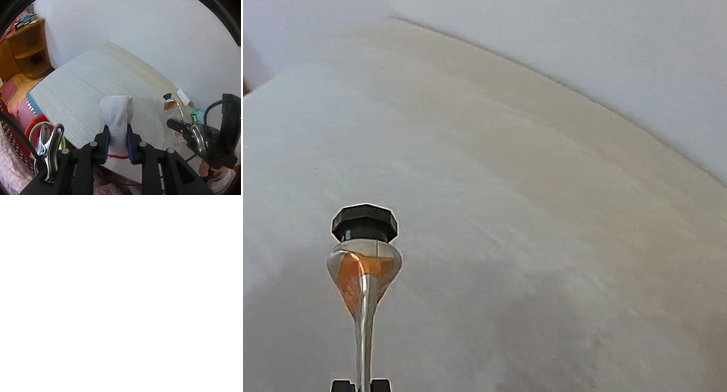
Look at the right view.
(1) At what distance from the camera does the spot at pixel <377, 4> appear? Report lengths in inches.
Solution: roughly 16.3 in
(2) how far between the spot at pixel <263, 366> and the squeezed metal tube at <364, 268>
Report lengths in inches.
Solution: roughly 5.2 in
(3) How much distance separates the camera from the squeezed metal tube at <364, 268>? Report lengths in inches.
Solution: roughly 4.2 in
(4) How far is the spot at pixel <263, 366> from me, looking through this camera? Report lengths in inches.
Solution: roughly 7.3 in
(5) What's the z-distance of the spot at pixel <382, 262> from the camera? Report lengths in inches.
Solution: roughly 4.3 in
(6) Between the spot at pixel <598, 341> and the spot at pixel <383, 80>, which is further from where the shot was taken?
Solution: the spot at pixel <383, 80>
(7) Report the depth value at the spot at pixel <398, 15>. Report lengths in inches.
Solution: roughly 16.0 in
(8) Let me know the depth of the spot at pixel <634, 97>. Report lengths in inches.
Solution: roughly 10.7 in
